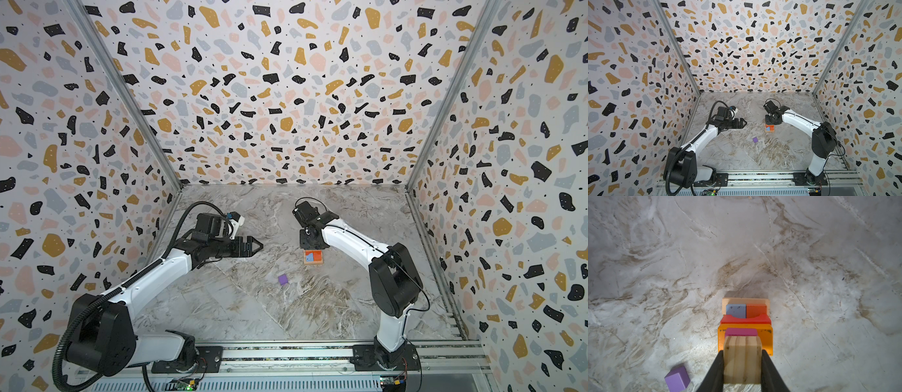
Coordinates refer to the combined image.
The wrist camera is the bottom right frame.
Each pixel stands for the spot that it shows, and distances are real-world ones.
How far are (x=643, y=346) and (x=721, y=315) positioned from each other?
0.498 ft

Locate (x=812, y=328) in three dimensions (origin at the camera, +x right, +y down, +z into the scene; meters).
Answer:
(0.118, 0.055, 0.185)

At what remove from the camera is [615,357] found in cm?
20.1

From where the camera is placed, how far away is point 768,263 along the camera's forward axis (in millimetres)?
180

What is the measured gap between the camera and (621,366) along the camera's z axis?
202 millimetres

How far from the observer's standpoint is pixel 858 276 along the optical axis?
0.18m

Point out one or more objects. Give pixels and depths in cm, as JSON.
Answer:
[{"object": "light blue block", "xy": [736, 311], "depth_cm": 15.7}, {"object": "orange block", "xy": [766, 336], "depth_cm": 11.2}, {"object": "red-orange block", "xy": [756, 310], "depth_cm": 15.6}, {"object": "red block", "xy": [745, 321], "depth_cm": 12.8}, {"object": "magenta cube", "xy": [741, 332], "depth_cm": 10.6}, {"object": "tan cube", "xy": [742, 365], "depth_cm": 8.1}]

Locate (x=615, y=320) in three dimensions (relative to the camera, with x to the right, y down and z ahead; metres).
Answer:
(-0.228, 0.046, 0.196)

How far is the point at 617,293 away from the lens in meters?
0.19

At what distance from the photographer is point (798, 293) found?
0.18m

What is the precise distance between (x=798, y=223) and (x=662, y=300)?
25.4 cm

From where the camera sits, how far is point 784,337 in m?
0.19

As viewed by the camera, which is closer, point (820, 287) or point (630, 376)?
point (820, 287)

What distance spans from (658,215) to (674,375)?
0.820 ft

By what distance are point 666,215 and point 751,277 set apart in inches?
6.69

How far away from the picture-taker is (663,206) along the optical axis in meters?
0.18

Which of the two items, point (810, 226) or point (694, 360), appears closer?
point (810, 226)
